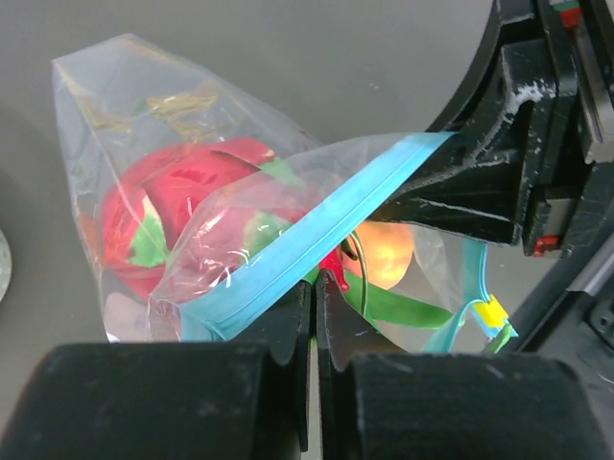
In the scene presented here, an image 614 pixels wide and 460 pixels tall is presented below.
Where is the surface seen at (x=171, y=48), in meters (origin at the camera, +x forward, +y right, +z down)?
(0.310, -0.117, -0.152)

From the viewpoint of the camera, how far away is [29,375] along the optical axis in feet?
0.911

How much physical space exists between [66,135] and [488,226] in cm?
30.9

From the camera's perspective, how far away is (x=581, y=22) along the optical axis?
11.3 centimetres

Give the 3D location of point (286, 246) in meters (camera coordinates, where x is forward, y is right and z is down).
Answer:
(0.128, -0.009, 0.005)

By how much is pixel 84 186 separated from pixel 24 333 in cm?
11.9

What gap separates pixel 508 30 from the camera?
121 mm

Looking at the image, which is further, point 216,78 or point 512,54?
point 216,78

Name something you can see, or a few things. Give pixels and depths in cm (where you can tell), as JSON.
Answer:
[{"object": "zip-top bag", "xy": [144, 115], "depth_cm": 30.0}, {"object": "teal zip strip", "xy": [318, 230], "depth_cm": 13.1}, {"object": "orange peach", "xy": [384, 250]}, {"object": "pink-red dragon fruit", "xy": [182, 192]}, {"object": "small yellow slider", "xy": [491, 312]}]

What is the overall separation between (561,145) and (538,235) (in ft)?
0.164

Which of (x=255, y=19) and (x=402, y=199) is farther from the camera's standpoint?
(x=255, y=19)

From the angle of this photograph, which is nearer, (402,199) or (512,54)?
(512,54)

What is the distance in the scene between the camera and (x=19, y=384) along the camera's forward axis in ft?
0.907

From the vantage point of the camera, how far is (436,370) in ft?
0.107

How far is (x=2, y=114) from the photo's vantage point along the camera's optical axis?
11.29 inches

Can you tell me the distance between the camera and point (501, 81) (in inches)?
4.83

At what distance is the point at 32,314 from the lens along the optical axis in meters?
0.281

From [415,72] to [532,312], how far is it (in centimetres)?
25.2
